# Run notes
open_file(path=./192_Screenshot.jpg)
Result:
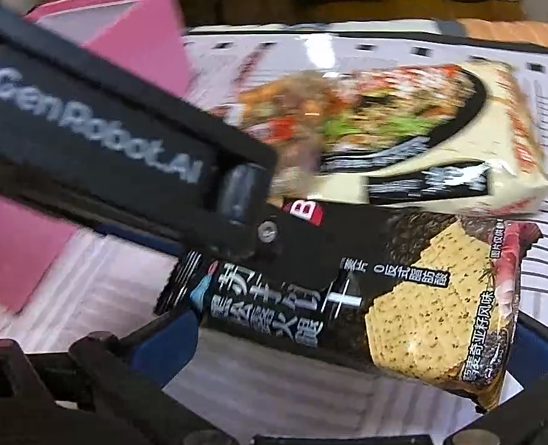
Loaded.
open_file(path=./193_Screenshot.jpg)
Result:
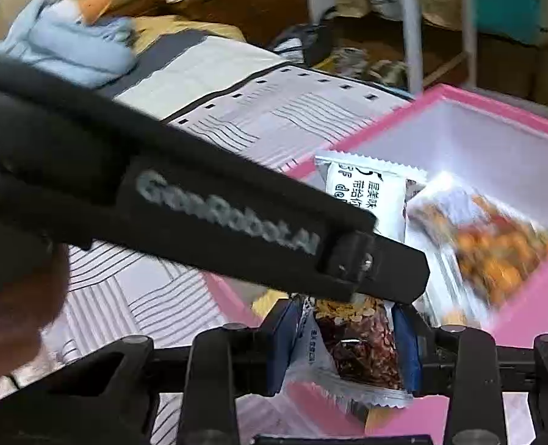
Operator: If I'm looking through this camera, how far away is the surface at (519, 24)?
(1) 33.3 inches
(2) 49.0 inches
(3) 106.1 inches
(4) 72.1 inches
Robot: (2) 49.0 inches
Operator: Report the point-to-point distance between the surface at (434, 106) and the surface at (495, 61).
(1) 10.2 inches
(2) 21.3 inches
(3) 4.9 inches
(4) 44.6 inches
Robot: (4) 44.6 inches
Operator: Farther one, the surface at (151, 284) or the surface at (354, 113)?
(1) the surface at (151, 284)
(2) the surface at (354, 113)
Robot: (2) the surface at (354, 113)
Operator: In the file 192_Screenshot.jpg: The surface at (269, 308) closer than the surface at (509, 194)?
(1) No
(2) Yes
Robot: (2) Yes
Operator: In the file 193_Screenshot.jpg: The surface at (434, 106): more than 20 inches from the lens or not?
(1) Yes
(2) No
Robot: (2) No
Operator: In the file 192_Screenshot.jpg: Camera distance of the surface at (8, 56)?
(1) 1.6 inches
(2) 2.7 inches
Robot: (2) 2.7 inches
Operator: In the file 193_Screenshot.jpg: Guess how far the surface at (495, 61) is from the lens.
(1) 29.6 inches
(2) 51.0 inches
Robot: (2) 51.0 inches
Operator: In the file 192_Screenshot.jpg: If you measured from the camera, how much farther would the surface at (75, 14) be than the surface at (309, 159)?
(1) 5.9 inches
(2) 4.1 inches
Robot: (1) 5.9 inches
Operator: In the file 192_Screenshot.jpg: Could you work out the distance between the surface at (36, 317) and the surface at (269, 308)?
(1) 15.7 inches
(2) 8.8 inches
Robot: (2) 8.8 inches
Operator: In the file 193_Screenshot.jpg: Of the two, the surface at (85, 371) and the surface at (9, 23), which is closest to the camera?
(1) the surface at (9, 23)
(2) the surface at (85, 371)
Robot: (2) the surface at (85, 371)
